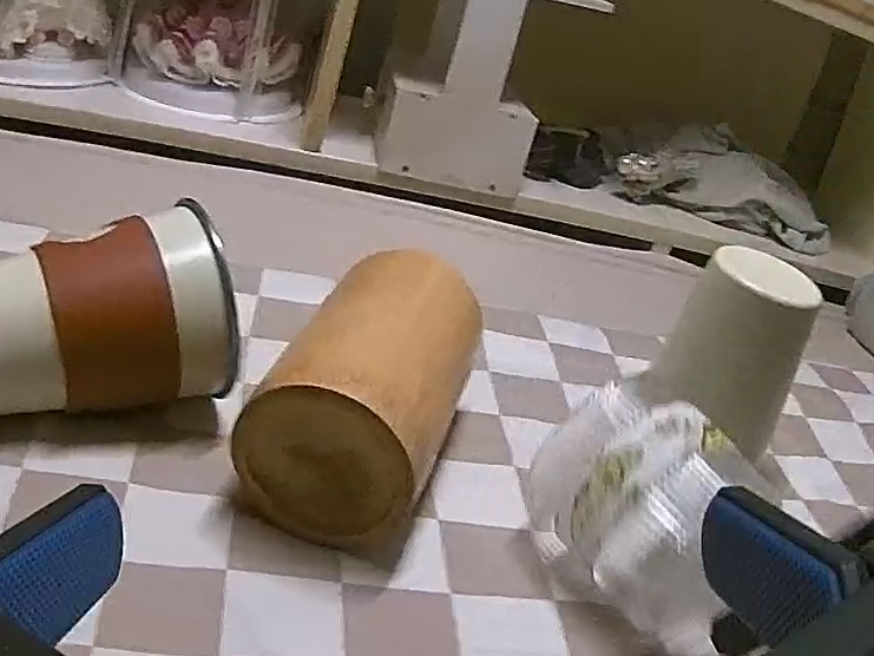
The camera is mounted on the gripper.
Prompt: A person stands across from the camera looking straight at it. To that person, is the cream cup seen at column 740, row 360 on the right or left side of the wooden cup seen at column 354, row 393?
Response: left

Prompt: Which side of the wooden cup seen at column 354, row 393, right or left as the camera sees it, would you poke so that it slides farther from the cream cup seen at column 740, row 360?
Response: right

